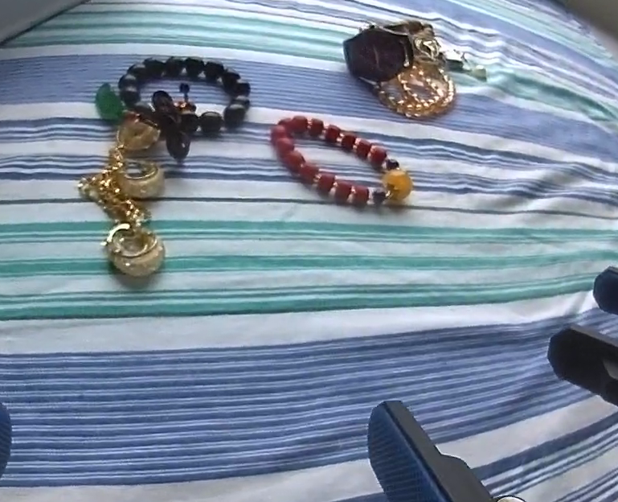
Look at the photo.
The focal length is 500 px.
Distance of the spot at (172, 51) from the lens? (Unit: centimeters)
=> 29.7 centimeters
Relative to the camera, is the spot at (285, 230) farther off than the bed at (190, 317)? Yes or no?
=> Yes
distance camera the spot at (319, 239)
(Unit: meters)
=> 0.238 meters
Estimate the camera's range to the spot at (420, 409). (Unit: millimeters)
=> 201 millimeters
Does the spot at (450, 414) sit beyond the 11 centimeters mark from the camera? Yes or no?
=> Yes
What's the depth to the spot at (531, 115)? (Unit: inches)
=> 15.9 inches
